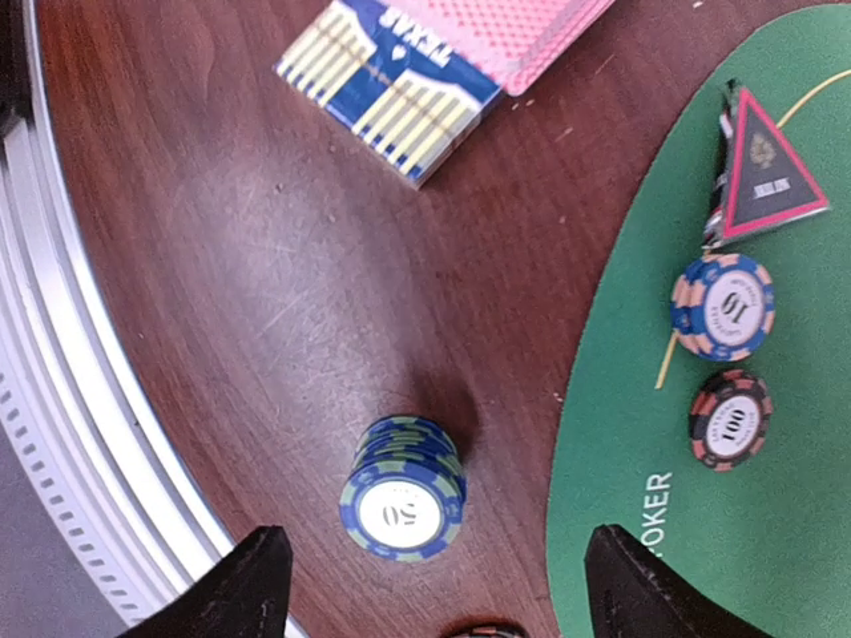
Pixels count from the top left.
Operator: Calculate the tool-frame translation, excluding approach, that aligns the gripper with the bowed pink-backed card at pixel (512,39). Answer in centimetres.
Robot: right by 2.1, up by 11.5
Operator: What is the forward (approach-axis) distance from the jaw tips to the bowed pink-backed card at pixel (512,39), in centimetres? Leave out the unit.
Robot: 7.1
